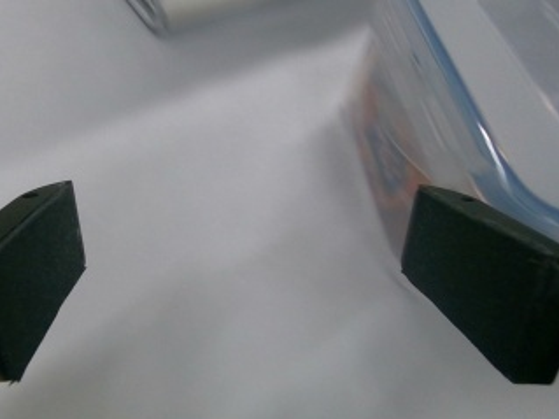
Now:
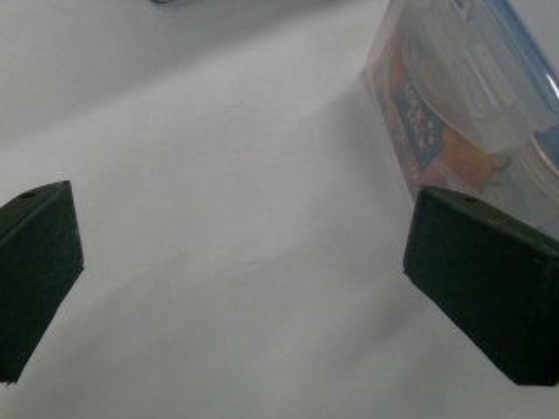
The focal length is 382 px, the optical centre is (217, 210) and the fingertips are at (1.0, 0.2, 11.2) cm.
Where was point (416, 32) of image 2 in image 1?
[383, 78]
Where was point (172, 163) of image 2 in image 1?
[170, 185]
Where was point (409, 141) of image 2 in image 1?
[379, 173]
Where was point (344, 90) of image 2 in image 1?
[324, 123]
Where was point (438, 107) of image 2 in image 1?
[401, 145]
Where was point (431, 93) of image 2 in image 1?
[396, 132]
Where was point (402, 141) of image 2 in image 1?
[373, 172]
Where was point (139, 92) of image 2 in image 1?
[138, 117]
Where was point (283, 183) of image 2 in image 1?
[271, 205]
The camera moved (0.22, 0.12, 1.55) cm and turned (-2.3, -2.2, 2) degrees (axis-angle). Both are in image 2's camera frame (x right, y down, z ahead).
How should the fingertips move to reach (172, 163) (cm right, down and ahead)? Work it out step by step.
Match in image 1: (170, 185)
Lens distortion: small, but there's too little parallax to triangulate reliably
Estimated depth ≈ 15.1 cm
Right of the camera = (x − centre x) × depth / focal length = (172 − 217) × 15.1 / 382 = -1.8 cm
Down from the camera = (y − centre y) × depth / focal length = (163 − 210) × 15.1 / 382 = -1.9 cm
Offset = (right, down, depth) − fingertips = (-1.8, -1.9, 15.1) − (1.0, 0.2, 11.2) = (-2.8, -2.1, 3.9) cm
Would closing now pinch that exact spot? no
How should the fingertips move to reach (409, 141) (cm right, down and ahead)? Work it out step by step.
Match in image 1: (379, 173)
Lens distortion: small
Corrected for the turn = (379, 173) rotated by (2.3, 2.2, -2) degrees = (396, 151)
Disparity in x = 396 − 409 = -13 px
Pixels from centre = 396 − 217 = 179 px
Depth = (focal length × move right − pixels from centre × move ahead) / disparity = (382 × 0.22 − 179 × 1.55) / (-13) = (84.04 − 277.45) / (-13) = -193.41 / (-13) = 14.9 cm
Right of the camera = (x − centre x) × depth / focal length = (409 − 217) × 14.9 / 382 = 7.5 cm
Down from the camera = (y − centre y) × depth / focal length = (141 − 210) × 14.9 / 382 = -2.7 cm
Offset = (right, down, depth) − fingertips = (7.5, -2.7, 14.9) − (1.0, 0.2, 11.2) = (6.5, -2.9, 3.7) cm
Would closing now pinch that exact spot? no
